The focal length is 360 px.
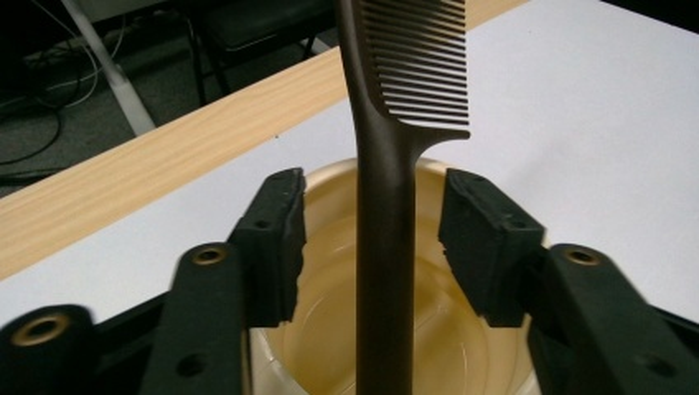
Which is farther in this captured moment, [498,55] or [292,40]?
[292,40]

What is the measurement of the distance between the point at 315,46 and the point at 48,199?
4.425 ft

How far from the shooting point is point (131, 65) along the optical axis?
1.463m

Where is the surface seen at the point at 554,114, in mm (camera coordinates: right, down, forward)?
(165, -67, 286)

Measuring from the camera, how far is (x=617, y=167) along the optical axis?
25.0 centimetres

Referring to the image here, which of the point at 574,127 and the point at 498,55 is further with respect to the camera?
the point at 498,55

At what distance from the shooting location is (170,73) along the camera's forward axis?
142.9 centimetres

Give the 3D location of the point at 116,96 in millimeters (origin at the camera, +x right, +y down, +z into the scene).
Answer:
(-857, -373, 1303)

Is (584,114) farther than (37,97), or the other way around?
(37,97)

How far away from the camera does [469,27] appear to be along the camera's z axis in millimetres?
385

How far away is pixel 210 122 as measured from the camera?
31.7cm

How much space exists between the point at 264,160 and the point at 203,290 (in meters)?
0.203

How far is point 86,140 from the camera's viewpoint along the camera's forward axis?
3.969 feet

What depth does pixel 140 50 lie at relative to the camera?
60.21 inches

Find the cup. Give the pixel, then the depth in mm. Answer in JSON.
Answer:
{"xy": [330, 328], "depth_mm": 179}

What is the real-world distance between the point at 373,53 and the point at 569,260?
0.072 meters

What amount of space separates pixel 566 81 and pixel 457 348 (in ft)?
0.863

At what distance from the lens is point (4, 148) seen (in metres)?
1.194
